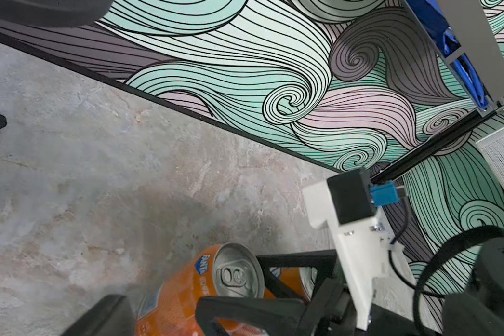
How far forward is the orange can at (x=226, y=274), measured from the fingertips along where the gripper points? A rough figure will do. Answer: 12 cm.
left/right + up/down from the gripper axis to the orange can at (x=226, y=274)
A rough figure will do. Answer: Left 5 cm and down 13 cm.
